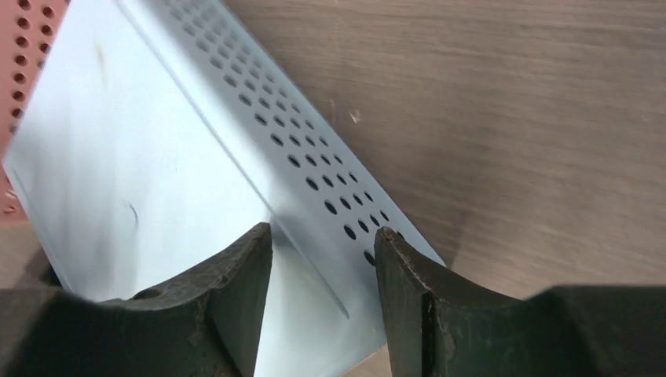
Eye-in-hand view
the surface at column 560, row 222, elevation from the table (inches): 0.0
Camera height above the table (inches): 8.1
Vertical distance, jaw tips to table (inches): 2.9
